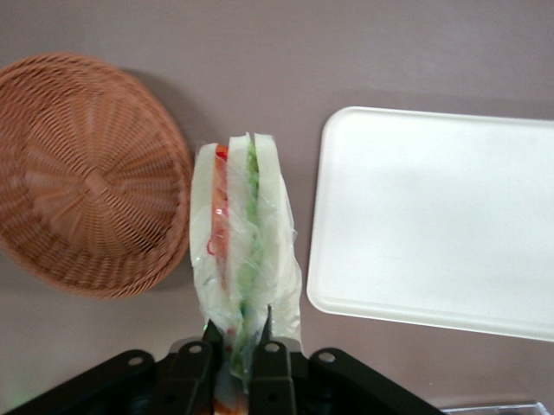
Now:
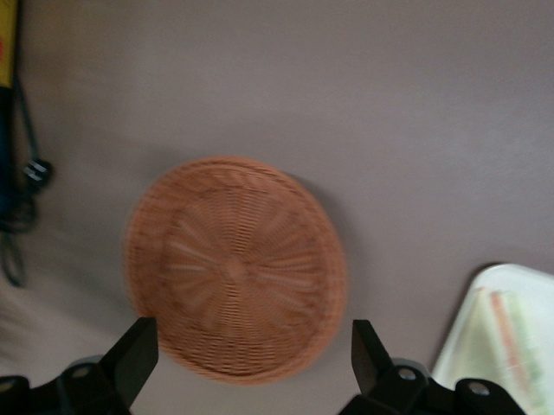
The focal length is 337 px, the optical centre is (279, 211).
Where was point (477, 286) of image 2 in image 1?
[326, 139]
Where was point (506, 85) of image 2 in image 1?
out of view
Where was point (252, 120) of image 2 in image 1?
[64, 16]
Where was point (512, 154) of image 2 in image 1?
out of view
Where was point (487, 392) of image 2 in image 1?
on the gripper
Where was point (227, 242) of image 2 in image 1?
[81, 158]
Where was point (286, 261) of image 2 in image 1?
[142, 162]
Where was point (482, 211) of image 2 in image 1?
[313, 59]
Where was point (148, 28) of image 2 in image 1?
out of view
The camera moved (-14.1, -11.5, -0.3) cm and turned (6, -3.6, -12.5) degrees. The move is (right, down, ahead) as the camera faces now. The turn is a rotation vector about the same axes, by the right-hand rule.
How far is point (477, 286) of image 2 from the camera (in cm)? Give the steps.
In image 1: (326, 139)
Lens distortion: small
With the camera's turn undone = (326, 139) rotated by (-6, 3.6, 12.5) degrees = (357, 188)
Parallax in x = 357 − 477 = -120 px
Pixels from centre = 357 − 279 = 78 px
Depth = (focal length × move right − pixels from centre × move ahead) / parallax = (337 × (-14.1) − 78 × (-0.3)) / (-120) = (-4751.7 − (-23.4)) / (-120) = -4728.3 / (-120) = 39.4 cm
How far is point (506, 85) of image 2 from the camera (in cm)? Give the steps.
In image 1: out of view, so can't triangulate
Depth by eye ≈ 36.1 cm
